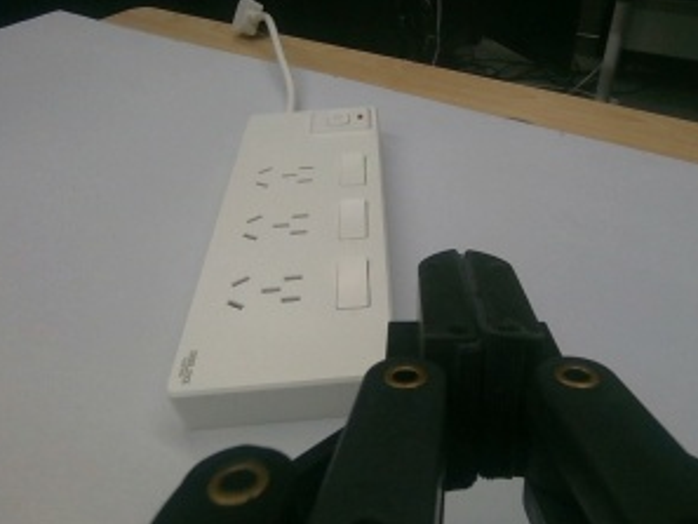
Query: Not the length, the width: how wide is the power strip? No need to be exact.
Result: around 84 mm
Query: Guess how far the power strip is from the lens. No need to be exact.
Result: around 205 mm
